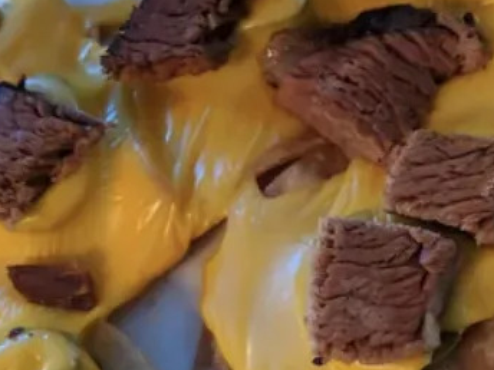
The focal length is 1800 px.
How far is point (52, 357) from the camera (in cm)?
37.8
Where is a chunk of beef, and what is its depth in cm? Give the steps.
Pixel: (371, 73)
Edge pixels: (276, 98), (484, 45)
Apparent size = √((484 − 276)² + (98 − 45)²) = 215 px
True size ≈ 4.8 cm
Distance from the camera = focal length × true size / apparent size = 1800 × 4.8 / 215 = 40.2 cm
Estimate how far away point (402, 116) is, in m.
0.397
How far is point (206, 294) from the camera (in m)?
0.399
